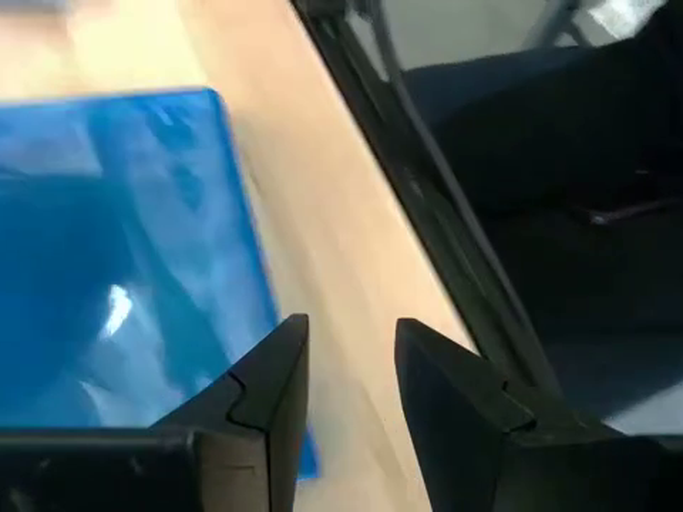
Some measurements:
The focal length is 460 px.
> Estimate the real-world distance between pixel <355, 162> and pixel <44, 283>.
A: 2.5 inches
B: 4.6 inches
B
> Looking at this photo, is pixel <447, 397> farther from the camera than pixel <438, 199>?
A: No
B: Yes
A
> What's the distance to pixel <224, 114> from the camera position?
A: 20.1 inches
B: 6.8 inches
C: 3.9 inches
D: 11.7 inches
B
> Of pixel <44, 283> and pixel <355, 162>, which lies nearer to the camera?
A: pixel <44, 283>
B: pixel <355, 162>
A
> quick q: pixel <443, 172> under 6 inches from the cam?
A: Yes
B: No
B
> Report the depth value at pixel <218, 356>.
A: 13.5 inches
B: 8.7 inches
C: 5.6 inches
C
